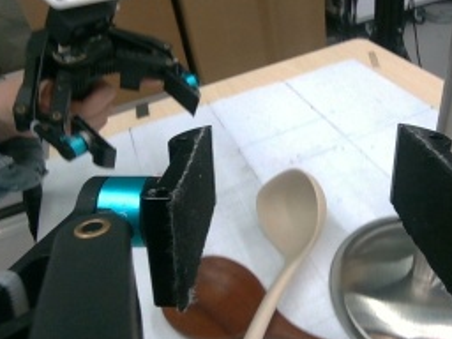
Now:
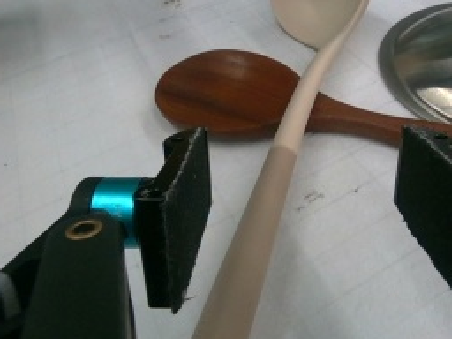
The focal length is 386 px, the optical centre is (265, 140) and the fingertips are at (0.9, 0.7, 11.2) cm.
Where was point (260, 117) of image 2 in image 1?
[232, 328]
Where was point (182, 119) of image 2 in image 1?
[178, 322]
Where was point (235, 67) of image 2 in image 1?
[222, 273]
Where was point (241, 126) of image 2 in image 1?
[218, 336]
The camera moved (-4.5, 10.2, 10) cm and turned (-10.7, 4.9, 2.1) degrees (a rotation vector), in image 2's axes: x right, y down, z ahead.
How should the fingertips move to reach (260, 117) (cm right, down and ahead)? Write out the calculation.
Match in image 1: (232, 328)
Lens distortion: small
Without the rotation = (232, 328) rotated by (10.7, -4.9, -2.1) degrees = (207, 248)
Parallax in y = 248 - 117 = 131 px
Pixels from centre = 248 - 140 = 108 px
Depth = (focal length * move down - pixels from centre * move ahead) / parallax = (386 * 10.2 - 108 * 10) / 131 = (3937.2 - 1080) / 131 = 2857.2 / 131 = 21.8 cm
Right of the camera = (x - centre x) * depth / focal length = (260 - 265) * 21.8 / 386 = -0.3 cm
Down from the camera = (y - centre y) * depth / focal length = (117 - 140) * 21.8 / 386 = -1.3 cm
Offset = (right, down, depth) - fingertips = (-0.3, -1.3, 21.8) - (0.9, 0.7, 11.2) = (-1.2, -2.0, 10.6) cm
Would closing now pinch that exact spot? no
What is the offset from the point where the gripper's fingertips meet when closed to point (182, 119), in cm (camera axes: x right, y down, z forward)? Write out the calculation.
Match in image 1: (178, 322)
Lens distortion: small
Without the rotation = (178, 322) rotated by (10.7, -4.9, -2.1) degrees = (155, 246)
Parallax in y = 246 - 119 = 127 px
Pixels from centre = 246 - 140 = 106 px
Depth = (focal length * move down - pixels from centre * move ahead) / parallax = (386 * 10.2 - 106 * 10) / 127 = (3937.2 - 1060) / 127 = 2877.2 / 127 = 22.7 cm
Right of the camera = (x - centre x) * depth / focal length = (182 - 265) * 22.7 / 386 = -4.9 cm
Down from the camera = (y - centre y) * depth / focal length = (119 - 140) * 22.7 / 386 = -1.2 cm
Offset = (right, down, depth) - fingertips = (-4.9, -1.2, 22.7) - (0.9, 0.7, 11.2) = (-5.8, -1.9, 11.5) cm
Would closing now pinch that exact spot? no
